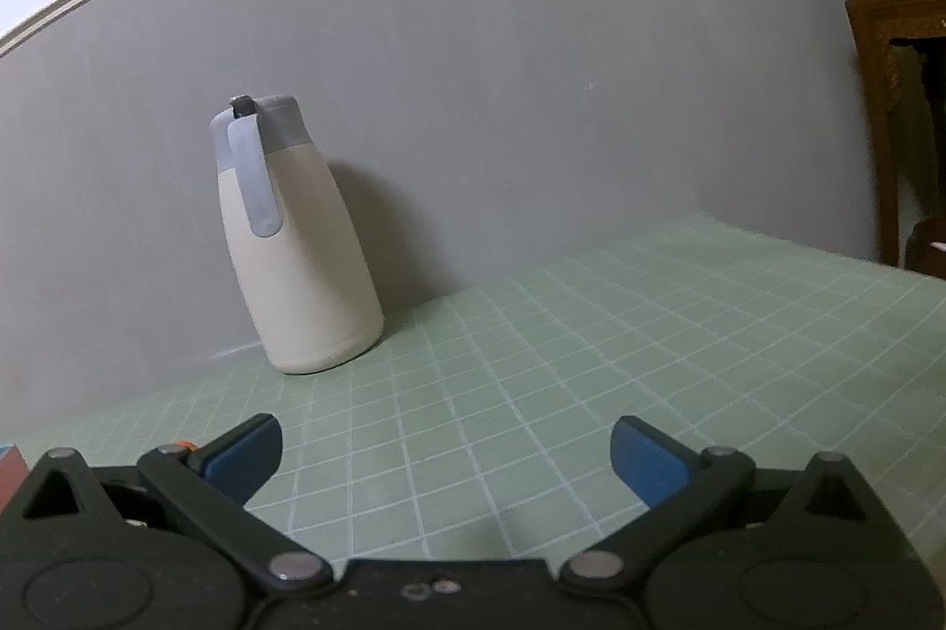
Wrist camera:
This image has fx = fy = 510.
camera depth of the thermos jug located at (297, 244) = 44.5 centimeters.
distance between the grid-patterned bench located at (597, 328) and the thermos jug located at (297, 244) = 26.9 centimeters.
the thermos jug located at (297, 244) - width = 12.3 centimeters.
